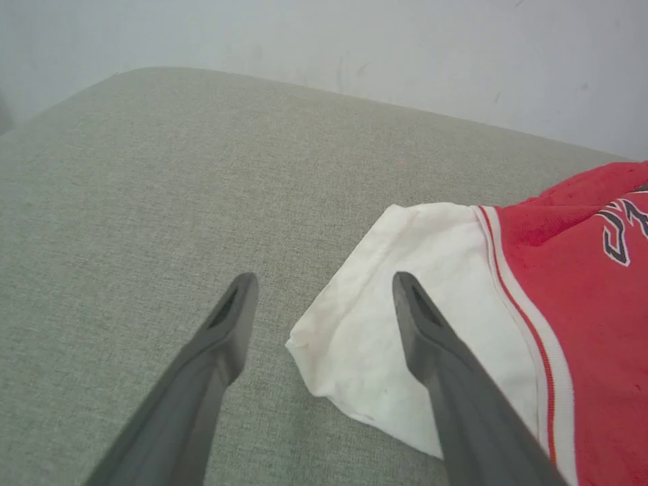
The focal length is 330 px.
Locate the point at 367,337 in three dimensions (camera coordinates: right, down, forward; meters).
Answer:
(0.023, 0.050, 0.172)

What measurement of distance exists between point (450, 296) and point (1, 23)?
0.948 meters

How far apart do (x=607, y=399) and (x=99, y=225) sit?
11.91 inches

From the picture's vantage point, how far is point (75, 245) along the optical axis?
7.99 inches

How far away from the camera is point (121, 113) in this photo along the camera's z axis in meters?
0.331

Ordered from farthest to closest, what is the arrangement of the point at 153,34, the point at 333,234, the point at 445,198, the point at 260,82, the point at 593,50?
the point at 153,34 > the point at 593,50 > the point at 260,82 > the point at 445,198 > the point at 333,234

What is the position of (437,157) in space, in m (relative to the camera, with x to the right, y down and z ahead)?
(0.106, -0.079, 0.307)

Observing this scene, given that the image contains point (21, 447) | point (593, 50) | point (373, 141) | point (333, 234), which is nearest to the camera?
point (21, 447)

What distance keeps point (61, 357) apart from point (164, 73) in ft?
1.238

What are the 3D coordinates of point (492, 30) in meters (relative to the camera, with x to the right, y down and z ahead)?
(0.259, -0.327, 0.500)

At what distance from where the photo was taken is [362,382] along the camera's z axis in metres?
0.157

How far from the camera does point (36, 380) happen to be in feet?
0.504

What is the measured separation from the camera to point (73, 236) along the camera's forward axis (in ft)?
0.679

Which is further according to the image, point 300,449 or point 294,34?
point 294,34

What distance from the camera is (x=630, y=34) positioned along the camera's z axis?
46.0 centimetres

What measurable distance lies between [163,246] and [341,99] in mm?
295

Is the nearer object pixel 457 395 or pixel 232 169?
pixel 457 395

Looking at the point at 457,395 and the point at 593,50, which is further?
the point at 593,50

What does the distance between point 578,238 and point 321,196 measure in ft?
0.590

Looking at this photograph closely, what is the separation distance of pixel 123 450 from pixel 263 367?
110 mm

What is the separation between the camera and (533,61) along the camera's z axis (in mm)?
514

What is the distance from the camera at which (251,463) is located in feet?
0.455

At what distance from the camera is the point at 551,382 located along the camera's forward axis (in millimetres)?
152
